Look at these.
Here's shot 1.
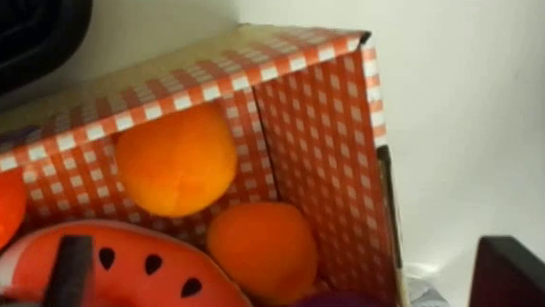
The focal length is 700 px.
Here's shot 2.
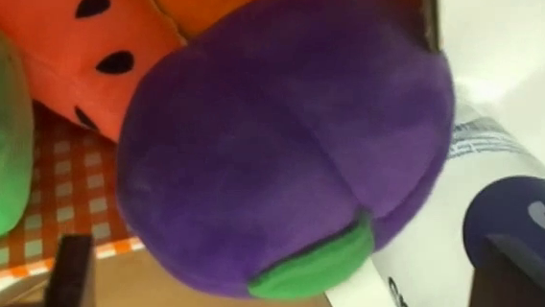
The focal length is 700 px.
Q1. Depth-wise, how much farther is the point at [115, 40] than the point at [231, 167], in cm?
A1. 5.8

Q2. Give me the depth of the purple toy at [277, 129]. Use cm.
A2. 14.7

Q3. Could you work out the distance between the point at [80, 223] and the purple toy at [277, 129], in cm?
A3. 9.0

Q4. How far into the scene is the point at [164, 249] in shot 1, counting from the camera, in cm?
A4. 34.0

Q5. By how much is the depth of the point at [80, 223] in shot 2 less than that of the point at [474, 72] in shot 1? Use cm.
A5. 19.5

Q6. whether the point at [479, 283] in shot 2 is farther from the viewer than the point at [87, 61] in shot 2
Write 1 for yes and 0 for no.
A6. 0

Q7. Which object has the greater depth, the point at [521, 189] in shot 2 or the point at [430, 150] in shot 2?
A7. point at [521, 189] in shot 2

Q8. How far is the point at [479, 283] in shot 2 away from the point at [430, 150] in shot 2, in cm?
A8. 3.2

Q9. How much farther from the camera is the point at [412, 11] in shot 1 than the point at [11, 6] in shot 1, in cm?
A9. 7.3

